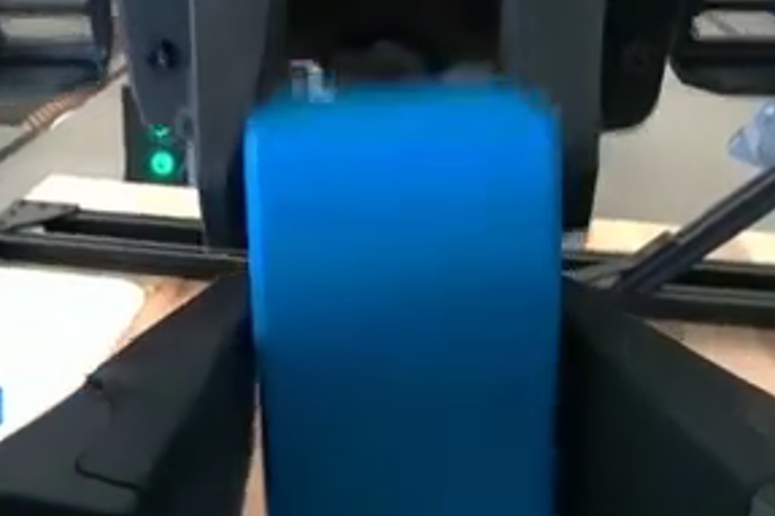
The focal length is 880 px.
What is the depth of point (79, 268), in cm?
70.9
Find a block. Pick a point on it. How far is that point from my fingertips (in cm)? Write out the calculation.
Where the fingertips would meet: pixel (400, 318), depth ≈ 11.0 cm
Block: pixel (401, 347), depth ≈ 8.6 cm
Ahead = object depth − fingertip depth = 8.6 − 11.0 = -2.4 cm
Right of the fingertips ≈ -0.2 cm
Down from the fingertips ≈ -0.1 cm
Distance = √(ahead² + right² + down²) = √((-2.4)² + (-0.2)² + (-0.1)²) = 2.4 cm
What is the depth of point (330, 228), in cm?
8.6
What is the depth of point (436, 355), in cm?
8.6
